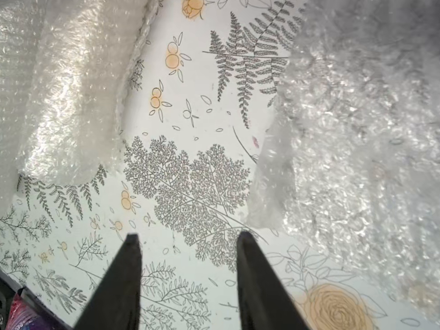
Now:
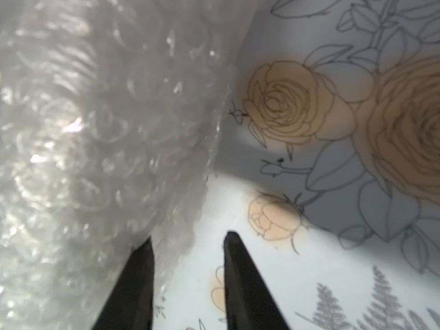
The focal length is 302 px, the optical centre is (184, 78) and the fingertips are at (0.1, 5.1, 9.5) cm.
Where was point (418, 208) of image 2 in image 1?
out of view
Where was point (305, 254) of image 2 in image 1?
[205, 18]
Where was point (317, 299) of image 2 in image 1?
[210, 39]
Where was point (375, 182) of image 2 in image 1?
out of view
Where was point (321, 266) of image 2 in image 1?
[211, 21]
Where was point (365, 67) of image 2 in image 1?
out of view
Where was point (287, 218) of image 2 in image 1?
[198, 3]
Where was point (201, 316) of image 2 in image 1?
[160, 77]
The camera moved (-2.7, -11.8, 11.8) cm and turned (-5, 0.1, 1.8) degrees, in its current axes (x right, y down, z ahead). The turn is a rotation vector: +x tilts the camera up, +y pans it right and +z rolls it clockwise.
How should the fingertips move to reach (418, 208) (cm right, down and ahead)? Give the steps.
Same point in image 1: out of view, so can't triangulate
Estimated depth ≈ 8.5 cm
Right of the camera ≈ 6.6 cm
Down from the camera ≈ 3.4 cm
From the fingertips = (right, down, depth) - fingertips = (6.6, 3.4, 8.5) - (0.1, 5.1, 9.5) = (6.5, -1.7, -1.0) cm
If I closed now, would that point be between the fingertips? no
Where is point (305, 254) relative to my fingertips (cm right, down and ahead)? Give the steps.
Same point in image 1: (205, 18)
Lens distortion: small
Corrected for the turn = (205, 18) rotated by (5, -0.1, -1.8) degrees = (203, -11)
Shift in y = -11 - 254 = -265 px
Pixels from centre = -11 - 78 = -89 px
Depth = (focal length · move down - pixels from centre · move ahead) / shift = (302 · (-11.8) - (-89) · 11.8) / (-265) = (-3563.6 - (-1050.2)) / (-265) = -2513.4 / (-265) = 9.5 cm
Right of the camera ≈ 3.8 cm
Down from the camera ≈ 5.2 cm
From the fingertips = (right, down, depth) - fingertips = (3.8, 5.2, 9.5) - (0.1, 5.1, 9.5) = (3.7, 0.1, 0.0) cm
If I closed now, would that point be between the fingertips? maybe
